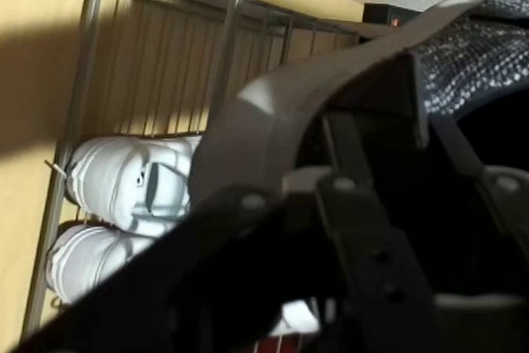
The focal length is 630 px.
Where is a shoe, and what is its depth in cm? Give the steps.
Pixel: (130, 170)
Opposite edges: (121, 228), (136, 138)
Apparent size = sqrt((136 - 121)**2 + (228 - 138)**2) = 91 px
Physical size ~ 9.0 cm
Depth = focal length * physical size / apparent size = 630 * 9.0 / 91 = 62.3 cm
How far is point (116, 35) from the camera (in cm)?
67.3
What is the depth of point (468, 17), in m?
0.197
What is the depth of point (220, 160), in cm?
19.3
